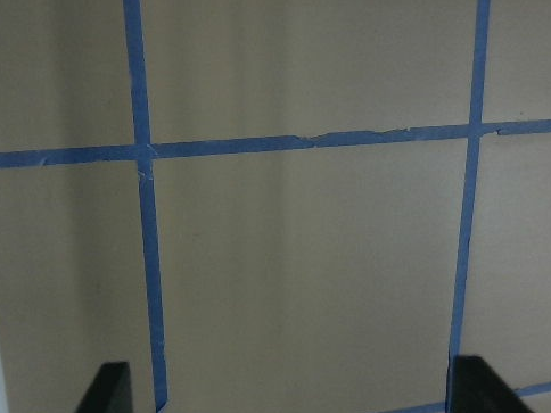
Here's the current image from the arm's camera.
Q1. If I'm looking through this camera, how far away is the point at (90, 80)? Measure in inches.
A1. 12.5 in

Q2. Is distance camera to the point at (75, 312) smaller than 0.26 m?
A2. nope

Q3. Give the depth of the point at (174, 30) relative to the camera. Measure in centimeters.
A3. 31.9 cm

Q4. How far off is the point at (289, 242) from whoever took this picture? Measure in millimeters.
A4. 384 mm

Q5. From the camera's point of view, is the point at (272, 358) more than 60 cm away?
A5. nope

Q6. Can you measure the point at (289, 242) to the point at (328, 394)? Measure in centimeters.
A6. 13.8 cm

